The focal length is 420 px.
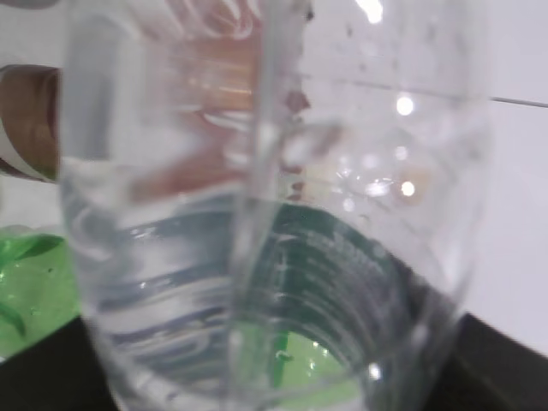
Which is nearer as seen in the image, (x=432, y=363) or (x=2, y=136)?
(x=432, y=363)

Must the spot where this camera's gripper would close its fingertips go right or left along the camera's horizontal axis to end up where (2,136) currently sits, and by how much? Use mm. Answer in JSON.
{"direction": "left", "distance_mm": 114}

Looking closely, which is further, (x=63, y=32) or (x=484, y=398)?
(x=63, y=32)

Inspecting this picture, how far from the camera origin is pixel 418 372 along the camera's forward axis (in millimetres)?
82

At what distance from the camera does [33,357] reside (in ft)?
0.227

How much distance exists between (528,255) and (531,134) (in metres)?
0.108

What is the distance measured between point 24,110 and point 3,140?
16mm

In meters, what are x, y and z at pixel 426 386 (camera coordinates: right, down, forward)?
(0.027, 0.036, 0.077)

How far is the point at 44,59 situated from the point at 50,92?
4.9 cm

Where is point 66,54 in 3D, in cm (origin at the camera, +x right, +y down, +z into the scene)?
(-11.4, -7.4, 23.0)

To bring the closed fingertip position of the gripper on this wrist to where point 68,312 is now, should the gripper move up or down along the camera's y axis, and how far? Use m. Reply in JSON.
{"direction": "down", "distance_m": 0.031}

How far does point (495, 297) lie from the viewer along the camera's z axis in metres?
0.385

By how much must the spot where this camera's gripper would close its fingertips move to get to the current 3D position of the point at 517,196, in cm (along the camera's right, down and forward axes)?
(21.8, -2.0, 26.0)

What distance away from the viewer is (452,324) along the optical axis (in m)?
0.081

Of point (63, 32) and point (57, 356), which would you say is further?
point (63, 32)

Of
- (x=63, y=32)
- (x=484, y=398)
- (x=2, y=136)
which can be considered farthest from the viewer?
(x=63, y=32)

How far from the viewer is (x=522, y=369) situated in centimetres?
6.4

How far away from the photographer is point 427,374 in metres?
0.076

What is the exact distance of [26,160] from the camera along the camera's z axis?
18.4 centimetres

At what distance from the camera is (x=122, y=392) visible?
79mm

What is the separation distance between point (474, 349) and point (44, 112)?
0.179 meters

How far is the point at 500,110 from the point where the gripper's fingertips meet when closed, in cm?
35.0

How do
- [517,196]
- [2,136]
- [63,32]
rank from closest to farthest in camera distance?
[2,136] < [63,32] < [517,196]

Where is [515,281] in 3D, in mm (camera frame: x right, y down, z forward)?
(216, 82, 383)

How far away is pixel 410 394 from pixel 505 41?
0.391m

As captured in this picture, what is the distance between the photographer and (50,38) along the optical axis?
0.221m

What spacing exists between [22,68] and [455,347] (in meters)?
0.200
